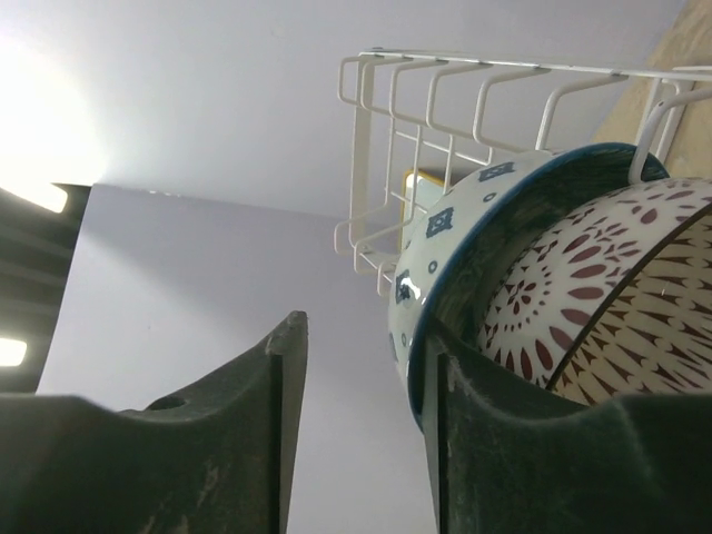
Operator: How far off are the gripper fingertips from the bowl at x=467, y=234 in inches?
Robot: approximately 2.0 inches
